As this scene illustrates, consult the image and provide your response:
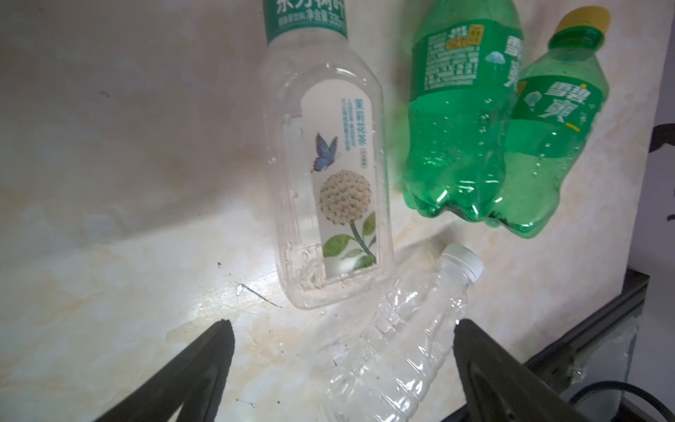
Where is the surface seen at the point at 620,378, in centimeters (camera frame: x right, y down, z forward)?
(51.7, 31.0, 43.7)

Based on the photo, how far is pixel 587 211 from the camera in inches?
11.60

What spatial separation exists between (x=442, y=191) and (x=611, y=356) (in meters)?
0.54

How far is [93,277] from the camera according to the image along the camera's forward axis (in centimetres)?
12.7

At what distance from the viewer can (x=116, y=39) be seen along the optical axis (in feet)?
0.37

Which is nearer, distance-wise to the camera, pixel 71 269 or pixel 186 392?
pixel 186 392

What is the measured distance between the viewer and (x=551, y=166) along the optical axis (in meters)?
0.16

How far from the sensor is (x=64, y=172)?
11.4 cm

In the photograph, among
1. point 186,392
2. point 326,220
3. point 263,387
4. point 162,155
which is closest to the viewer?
point 186,392

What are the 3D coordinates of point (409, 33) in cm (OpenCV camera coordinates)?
(4.7, -10.9, 16.4)

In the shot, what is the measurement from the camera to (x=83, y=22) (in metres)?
0.11

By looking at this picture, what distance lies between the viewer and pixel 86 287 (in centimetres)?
12.6

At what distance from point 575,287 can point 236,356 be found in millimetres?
424

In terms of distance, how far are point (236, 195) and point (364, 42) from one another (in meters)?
0.12

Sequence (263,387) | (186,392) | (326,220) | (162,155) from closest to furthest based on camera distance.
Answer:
(186,392), (326,220), (162,155), (263,387)

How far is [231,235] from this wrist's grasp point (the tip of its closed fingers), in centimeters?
9.2

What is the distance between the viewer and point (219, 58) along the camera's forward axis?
12.8 centimetres

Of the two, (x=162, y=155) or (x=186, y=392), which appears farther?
(x=162, y=155)

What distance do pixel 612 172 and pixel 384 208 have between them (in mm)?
373

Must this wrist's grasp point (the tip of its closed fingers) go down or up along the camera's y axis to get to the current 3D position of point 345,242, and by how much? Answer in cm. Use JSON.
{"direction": "up", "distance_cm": 3.3}

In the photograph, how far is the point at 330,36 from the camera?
4.16 inches

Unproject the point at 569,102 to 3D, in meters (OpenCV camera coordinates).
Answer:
(0.149, -0.060, 0.153)

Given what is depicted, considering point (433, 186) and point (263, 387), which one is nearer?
point (433, 186)

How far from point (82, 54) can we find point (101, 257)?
94mm

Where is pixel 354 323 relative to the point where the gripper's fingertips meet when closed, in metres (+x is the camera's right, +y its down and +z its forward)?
(0.012, 0.045, 0.103)

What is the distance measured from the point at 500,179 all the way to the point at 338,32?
0.12 metres

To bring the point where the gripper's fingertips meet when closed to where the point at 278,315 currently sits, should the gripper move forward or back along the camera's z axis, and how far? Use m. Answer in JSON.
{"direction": "forward", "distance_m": 0.076}
